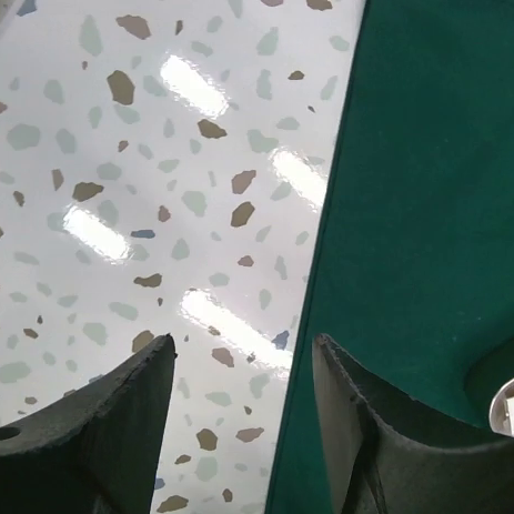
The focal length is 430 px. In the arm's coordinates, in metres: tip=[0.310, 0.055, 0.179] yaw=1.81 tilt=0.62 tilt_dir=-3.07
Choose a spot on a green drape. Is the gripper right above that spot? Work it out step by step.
Green drape: at (469, 215)
Going straight down, the gripper lands at: (226, 249)
Gap right in the image ≈ 0.183 m
Gap up in the image ≈ 0.022 m
Image right, in the arm's axes = (cos(yaw), sin(yaw)) = (cos(1.81), sin(1.81)) = (-0.237, 0.972)
Image up, in the arm's axes = (-sin(yaw), cos(yaw)) = (-0.972, -0.237)
Move = gap right · image right + gap up · image up = 0.183 · (-0.237, 0.972) + 0.022 · (-0.972, -0.237) = (-0.065, 0.173) m
New position = tip + move = (0.310, 0.055) + (-0.065, 0.173) = (0.245, 0.228) m
Length of the move = √((-0.065)² + 0.173²) = 0.185 m
Lined up (within 0.02 m)? 0.185 ≥ 0.02, so no
